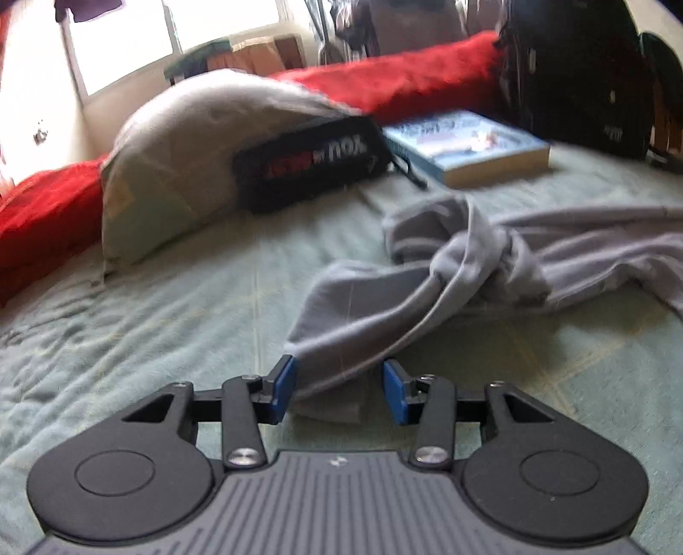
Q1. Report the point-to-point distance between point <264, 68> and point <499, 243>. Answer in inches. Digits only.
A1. 61.8

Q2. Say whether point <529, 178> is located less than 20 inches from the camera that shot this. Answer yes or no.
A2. yes

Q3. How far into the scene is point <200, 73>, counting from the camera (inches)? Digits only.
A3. 47.9

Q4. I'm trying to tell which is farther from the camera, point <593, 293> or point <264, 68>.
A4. point <264, 68>

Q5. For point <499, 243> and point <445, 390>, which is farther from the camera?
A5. point <499, 243>

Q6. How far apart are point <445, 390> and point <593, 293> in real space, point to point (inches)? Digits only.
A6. 6.4

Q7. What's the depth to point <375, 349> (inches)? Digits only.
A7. 6.2

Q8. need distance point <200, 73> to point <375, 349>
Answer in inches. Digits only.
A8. 66.3

